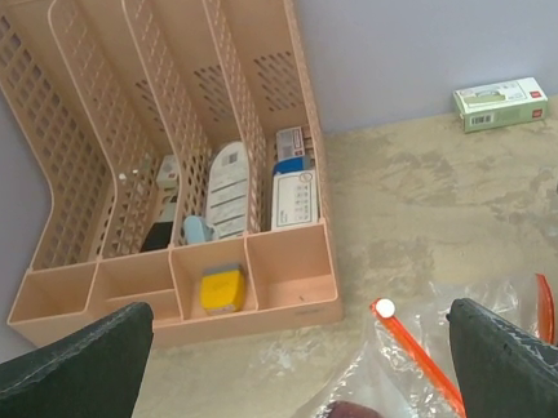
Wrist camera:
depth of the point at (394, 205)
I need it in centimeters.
61.3
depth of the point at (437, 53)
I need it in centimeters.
65.1
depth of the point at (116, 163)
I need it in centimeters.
63.5
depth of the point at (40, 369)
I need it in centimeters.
9.5
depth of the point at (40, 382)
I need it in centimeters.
9.2
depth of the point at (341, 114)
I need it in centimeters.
72.0
